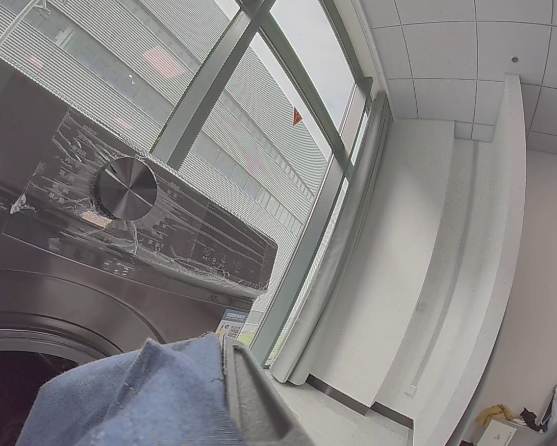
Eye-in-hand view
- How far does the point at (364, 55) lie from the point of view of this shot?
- 7.4 feet.
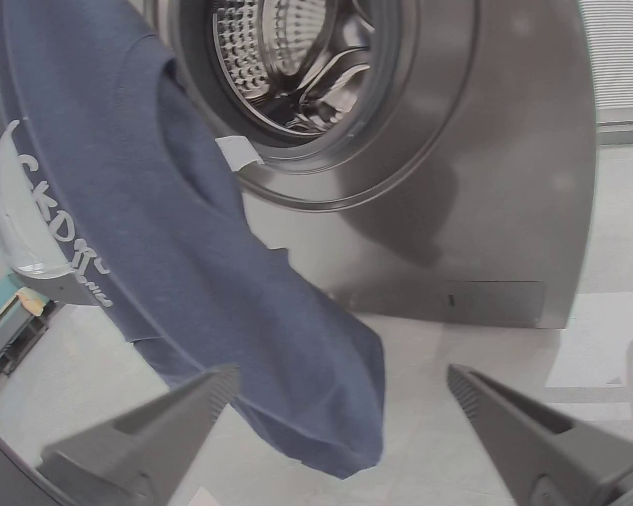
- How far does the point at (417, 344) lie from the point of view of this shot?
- 1.2 feet.
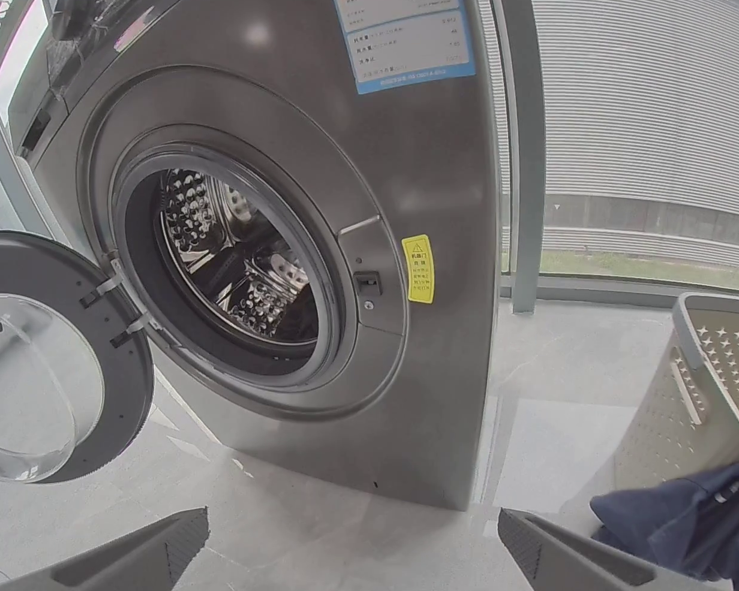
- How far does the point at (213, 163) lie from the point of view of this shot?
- 0.8 feet.
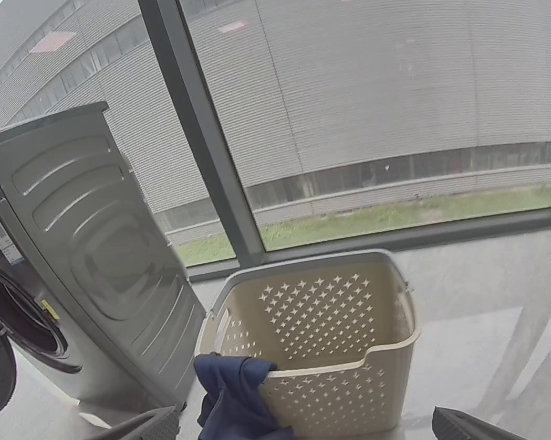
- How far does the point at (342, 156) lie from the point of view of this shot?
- 3.4 feet.
